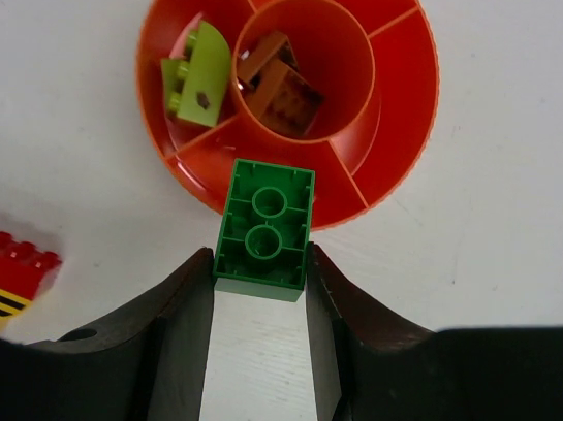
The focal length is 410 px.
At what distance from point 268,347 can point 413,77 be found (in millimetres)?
214

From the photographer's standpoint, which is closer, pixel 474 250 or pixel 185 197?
pixel 185 197

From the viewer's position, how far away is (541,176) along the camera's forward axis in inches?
13.07

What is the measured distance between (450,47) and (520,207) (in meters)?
0.140

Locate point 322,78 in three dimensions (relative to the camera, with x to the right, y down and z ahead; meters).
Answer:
(0.023, -0.073, 0.225)

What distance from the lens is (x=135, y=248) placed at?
0.941 ft

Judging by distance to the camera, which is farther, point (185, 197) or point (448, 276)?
point (448, 276)

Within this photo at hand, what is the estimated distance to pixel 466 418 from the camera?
0.102 ft

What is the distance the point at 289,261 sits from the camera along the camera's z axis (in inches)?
5.81

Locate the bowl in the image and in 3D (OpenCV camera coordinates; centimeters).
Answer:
[397, 76], at (6.7, -7.8, 23.5)

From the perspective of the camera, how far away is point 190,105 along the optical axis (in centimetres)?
21.0

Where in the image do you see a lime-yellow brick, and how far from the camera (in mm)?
(198, 87), 210 mm

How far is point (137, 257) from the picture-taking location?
0.288 m

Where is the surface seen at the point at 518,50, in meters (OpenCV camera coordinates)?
(0.185, -0.125, 0.316)

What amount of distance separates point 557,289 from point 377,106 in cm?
23.8

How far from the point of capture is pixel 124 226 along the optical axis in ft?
0.931

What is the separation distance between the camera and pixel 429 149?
0.313m

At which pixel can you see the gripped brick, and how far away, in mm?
(264, 229), 143 mm

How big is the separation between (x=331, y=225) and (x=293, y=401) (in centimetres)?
18.1

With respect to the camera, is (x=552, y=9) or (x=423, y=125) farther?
(x=552, y=9)
